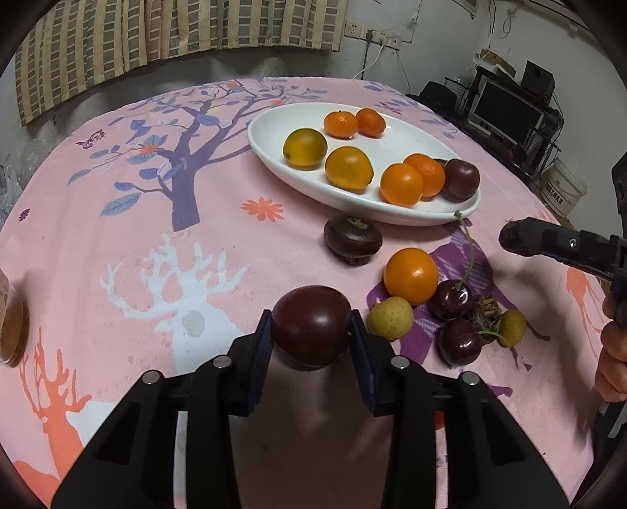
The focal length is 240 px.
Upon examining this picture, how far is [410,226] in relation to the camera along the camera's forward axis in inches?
6.79

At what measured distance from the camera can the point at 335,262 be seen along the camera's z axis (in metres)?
0.158

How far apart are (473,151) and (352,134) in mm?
276

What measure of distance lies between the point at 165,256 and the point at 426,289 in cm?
16.8

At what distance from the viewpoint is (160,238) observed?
0.152 m

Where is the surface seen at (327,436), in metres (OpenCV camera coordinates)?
(0.008, 0.086, 0.093)

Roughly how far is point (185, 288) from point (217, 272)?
0.023 meters

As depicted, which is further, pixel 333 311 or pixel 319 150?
pixel 319 150

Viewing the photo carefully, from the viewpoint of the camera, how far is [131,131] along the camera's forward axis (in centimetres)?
26.3

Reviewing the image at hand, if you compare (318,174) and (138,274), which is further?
(318,174)

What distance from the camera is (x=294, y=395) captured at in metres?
0.105

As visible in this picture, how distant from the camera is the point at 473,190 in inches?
7.58

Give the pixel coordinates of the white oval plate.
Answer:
(364,195)

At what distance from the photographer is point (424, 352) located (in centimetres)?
12.5

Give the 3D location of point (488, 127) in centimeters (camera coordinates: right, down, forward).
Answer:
(109.2, -79.8, 100.7)

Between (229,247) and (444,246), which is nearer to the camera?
(229,247)

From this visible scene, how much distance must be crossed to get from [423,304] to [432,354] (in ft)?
0.119

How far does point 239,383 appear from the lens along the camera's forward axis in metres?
0.071
